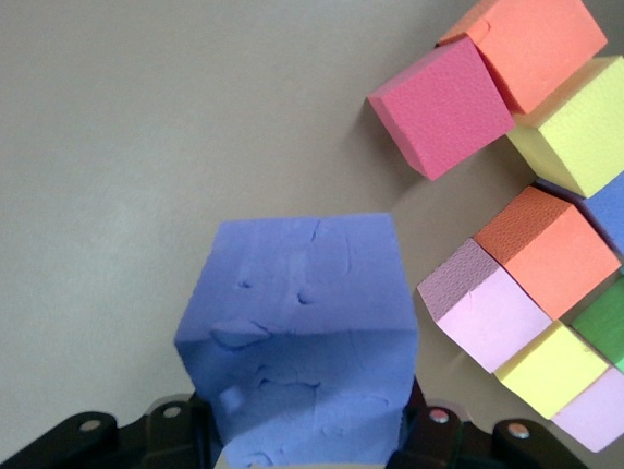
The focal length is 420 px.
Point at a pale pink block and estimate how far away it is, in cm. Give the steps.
Position in the image: (476, 304)
Edge pixels: (441, 265), (520, 349)
Apparent size = √((520 - 441)² + (349 - 265)²) = 115 px
Actual size ≈ 8.2 cm
Distance = focal length · actual size / apparent size = 420 · 8.2 / 115 = 29.9 cm
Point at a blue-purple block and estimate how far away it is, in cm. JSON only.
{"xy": [297, 333], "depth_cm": 10.6}
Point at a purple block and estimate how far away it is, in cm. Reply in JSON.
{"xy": [612, 404], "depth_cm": 32.4}
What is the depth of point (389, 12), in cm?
27.8
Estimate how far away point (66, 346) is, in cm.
33.9
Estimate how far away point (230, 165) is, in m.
0.302
